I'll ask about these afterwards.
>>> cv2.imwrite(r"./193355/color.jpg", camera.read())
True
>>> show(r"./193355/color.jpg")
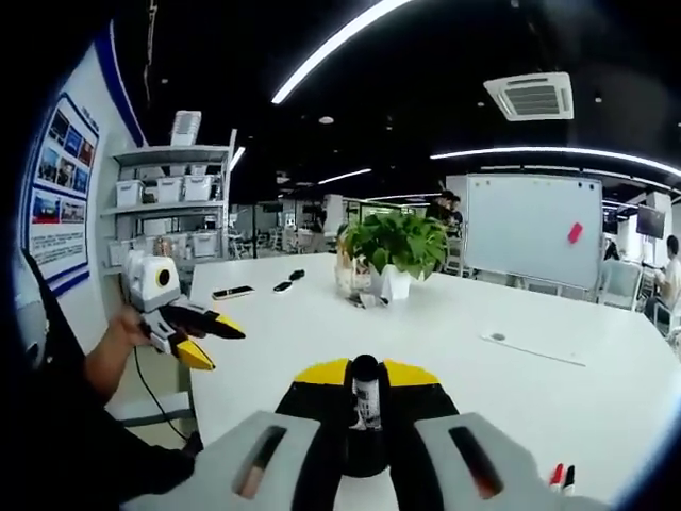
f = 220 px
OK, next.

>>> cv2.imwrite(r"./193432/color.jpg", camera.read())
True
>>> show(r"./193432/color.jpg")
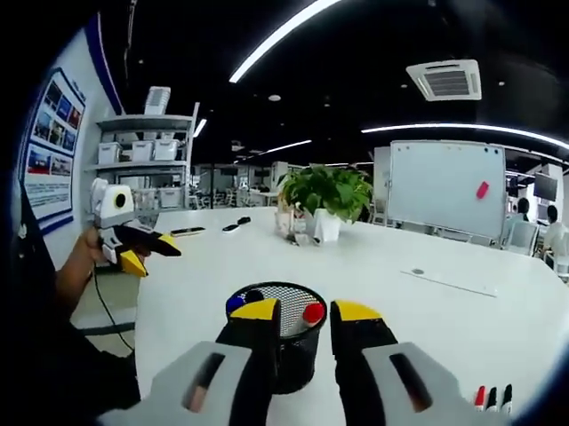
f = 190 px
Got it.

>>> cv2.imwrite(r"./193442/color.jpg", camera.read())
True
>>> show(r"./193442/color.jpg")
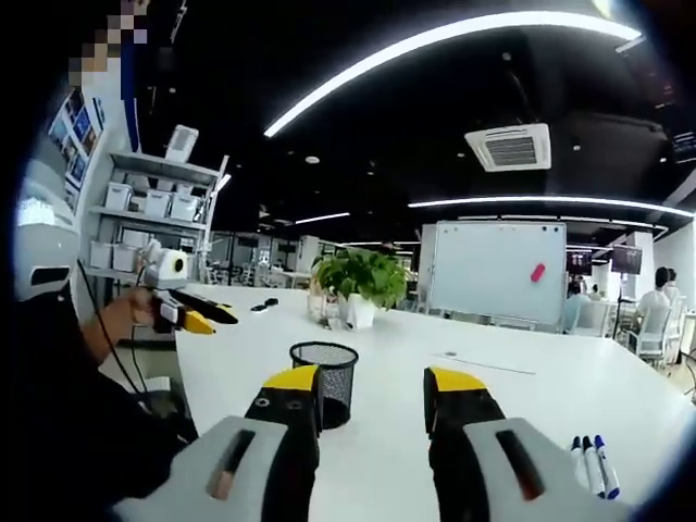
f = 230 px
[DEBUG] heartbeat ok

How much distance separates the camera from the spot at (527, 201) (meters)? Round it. 3.4 m.
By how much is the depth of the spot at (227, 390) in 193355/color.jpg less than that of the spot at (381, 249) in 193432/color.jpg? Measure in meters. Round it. 0.4 m.
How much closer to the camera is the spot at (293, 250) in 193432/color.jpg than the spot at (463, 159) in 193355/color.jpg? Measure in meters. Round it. 3.4 m.
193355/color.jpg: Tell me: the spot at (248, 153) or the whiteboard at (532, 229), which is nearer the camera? The whiteboard at (532, 229).
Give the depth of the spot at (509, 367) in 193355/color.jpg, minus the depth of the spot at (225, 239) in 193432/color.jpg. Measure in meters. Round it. -0.4 m.
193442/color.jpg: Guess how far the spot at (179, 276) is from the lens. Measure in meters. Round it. 0.3 m.
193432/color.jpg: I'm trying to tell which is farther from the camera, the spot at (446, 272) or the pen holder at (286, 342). The spot at (446, 272).
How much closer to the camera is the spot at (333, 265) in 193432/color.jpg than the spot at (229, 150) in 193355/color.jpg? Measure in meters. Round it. 1.3 m.
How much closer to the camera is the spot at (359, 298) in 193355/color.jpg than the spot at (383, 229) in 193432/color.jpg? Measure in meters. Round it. 0.3 m.
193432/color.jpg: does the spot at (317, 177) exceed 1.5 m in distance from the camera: No.
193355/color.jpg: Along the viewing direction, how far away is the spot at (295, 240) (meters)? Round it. 5.8 m.
